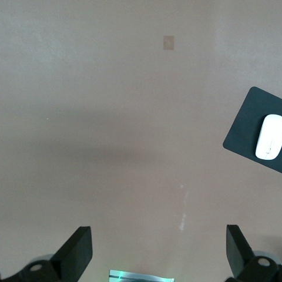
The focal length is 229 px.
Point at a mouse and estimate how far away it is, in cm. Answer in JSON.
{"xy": [272, 136], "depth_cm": 53.2}
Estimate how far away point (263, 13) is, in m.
0.49
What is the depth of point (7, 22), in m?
0.51
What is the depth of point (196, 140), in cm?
56.6
